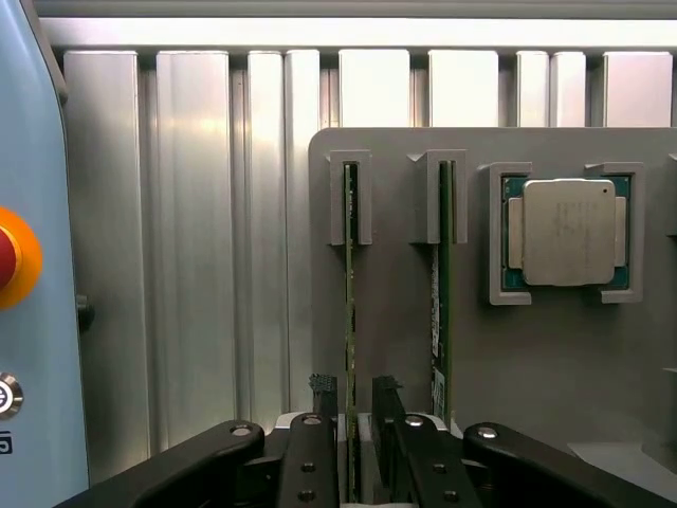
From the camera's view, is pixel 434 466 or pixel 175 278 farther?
pixel 175 278

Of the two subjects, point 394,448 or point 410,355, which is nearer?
point 394,448

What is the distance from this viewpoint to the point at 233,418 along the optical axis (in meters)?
0.19

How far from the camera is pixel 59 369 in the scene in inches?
5.98

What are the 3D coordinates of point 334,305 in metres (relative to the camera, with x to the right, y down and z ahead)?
(-0.001, 0.020, 0.181)

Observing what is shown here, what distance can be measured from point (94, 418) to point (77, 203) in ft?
0.32

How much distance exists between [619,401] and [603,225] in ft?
0.27

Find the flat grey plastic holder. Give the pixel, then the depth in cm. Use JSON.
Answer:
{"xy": [396, 319], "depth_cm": 18.1}

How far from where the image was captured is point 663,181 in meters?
0.18

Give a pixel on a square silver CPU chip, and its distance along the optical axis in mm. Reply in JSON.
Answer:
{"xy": [562, 231], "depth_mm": 167}

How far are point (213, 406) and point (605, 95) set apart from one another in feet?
0.75

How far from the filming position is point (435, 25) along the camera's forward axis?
0.18 m

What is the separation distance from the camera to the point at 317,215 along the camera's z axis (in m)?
0.18

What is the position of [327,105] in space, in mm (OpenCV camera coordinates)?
(-5, -69, 187)

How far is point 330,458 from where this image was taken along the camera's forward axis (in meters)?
0.09

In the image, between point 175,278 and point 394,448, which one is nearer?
point 394,448

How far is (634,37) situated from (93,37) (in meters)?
0.24

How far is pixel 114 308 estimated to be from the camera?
0.19 metres

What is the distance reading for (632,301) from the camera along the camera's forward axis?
172 millimetres
